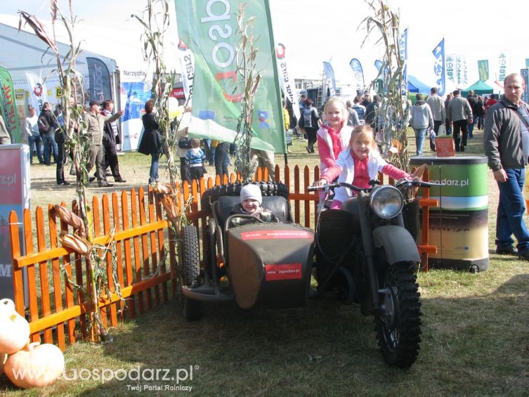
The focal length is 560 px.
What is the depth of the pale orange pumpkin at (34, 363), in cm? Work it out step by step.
Endpoints: (3, 366), (64, 366)
Physical span ≈ 38.7 cm
Span in pixels = 64 - 3 = 61 px
Distance = focal length × physical span / span in pixels = 560 × 38.7 / 61 = 355.3 cm
